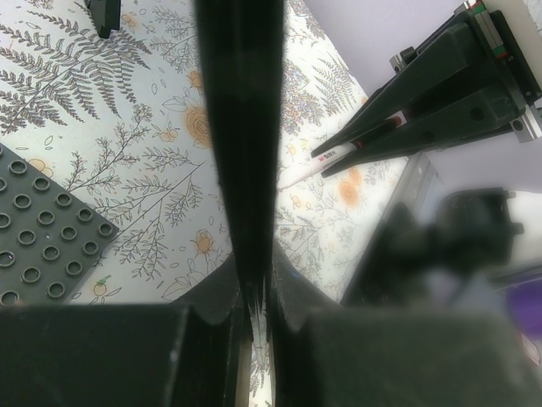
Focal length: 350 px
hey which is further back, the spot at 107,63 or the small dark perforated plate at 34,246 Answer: The spot at 107,63
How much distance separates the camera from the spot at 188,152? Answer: Roughly 12.4 in
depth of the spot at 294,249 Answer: Roughly 14.2 in
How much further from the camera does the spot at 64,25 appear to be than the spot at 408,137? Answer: Roughly 2.4 in
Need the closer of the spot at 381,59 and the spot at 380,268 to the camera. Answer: The spot at 380,268
